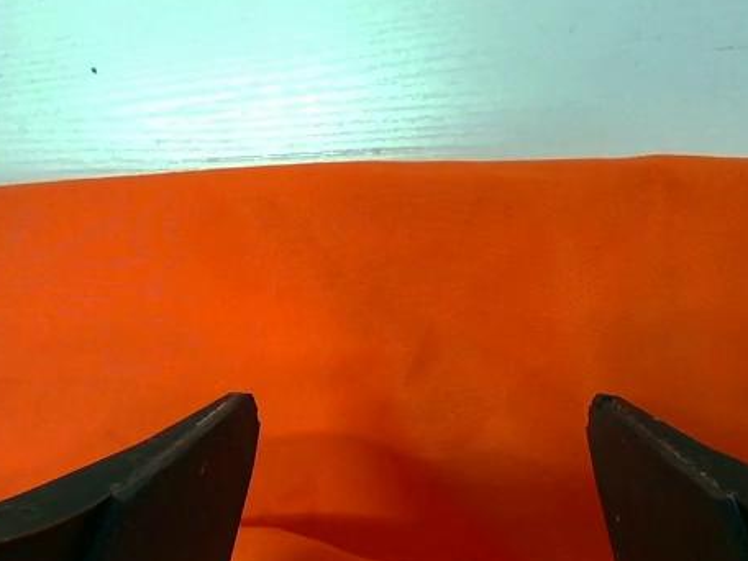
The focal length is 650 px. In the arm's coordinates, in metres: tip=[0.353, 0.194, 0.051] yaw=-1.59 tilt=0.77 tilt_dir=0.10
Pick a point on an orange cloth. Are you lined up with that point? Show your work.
Orange cloth: at (422, 322)
Going straight down, the gripper lands at: (436, 380)
Error right in the image ≈ -0.004 m
Error up in the image ≈ 0.017 m
Image right, in the arm's axes = (cos(yaw), sin(yaw)) = (cos(-1.59), sin(-1.59)) = (-0.019, -1.000)
Image up, in the arm's axes = (-sin(yaw), cos(yaw)) = (1.000, -0.019)
Move = error right * image right + error up * image up = -0.004 * (-0.019, -1.000) + 0.017 * (1.000, -0.019) = (0.017, 0.004) m
Target = tip + move = (0.353, 0.194) + (0.017, 0.004) = (0.370, 0.198) m
Distance to move = sqrt(0.017^2 + 0.004^2) = 0.017 m
Lined up (within 0.02 m)? 0.017 < 0.02, so yes
